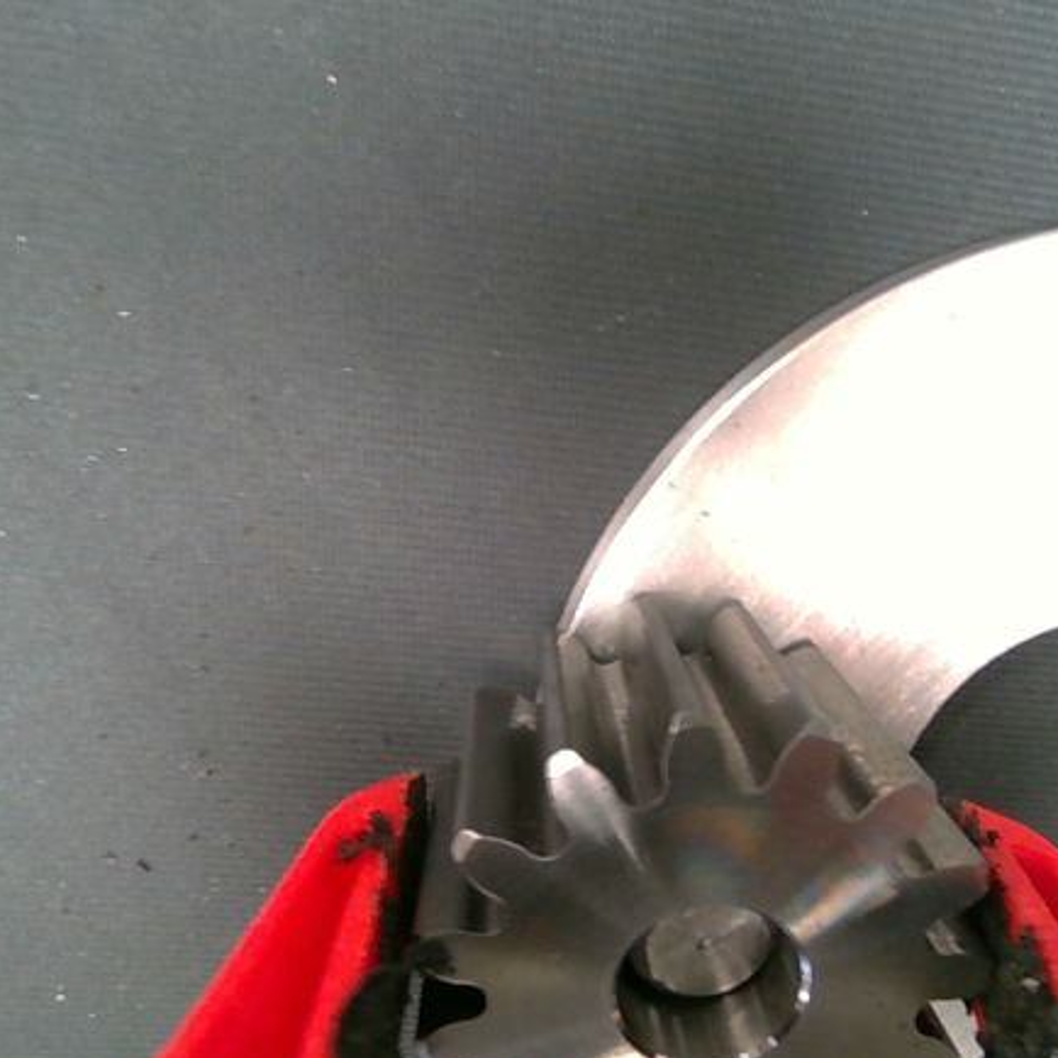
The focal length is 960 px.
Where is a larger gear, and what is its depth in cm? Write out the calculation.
Pixel: (717, 876)
Opposite edges: (427, 884), (986, 884)
Size in pixels = 986 - 427 = 559 px
Physical size ≈ 4.6 cm
Distance = focal length × physical size / size in pixels = 960 × 4.6 / 559 = 7.9 cm
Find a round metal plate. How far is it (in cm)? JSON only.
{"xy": [983, 461], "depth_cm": 10.5}
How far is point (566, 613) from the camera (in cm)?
10.9
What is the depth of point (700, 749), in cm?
7.3
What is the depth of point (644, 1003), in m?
0.08
